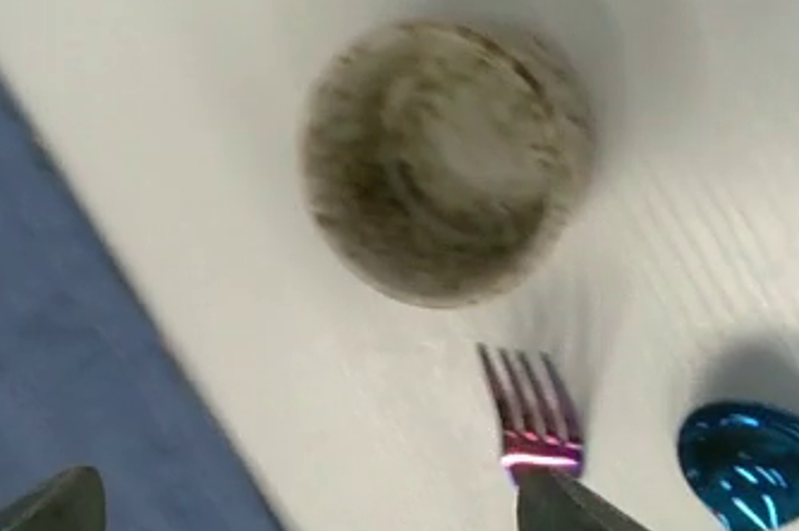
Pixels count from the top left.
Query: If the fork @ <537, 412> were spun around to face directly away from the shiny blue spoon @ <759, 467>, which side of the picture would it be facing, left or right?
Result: left
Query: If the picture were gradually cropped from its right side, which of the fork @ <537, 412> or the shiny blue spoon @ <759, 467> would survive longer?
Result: the fork
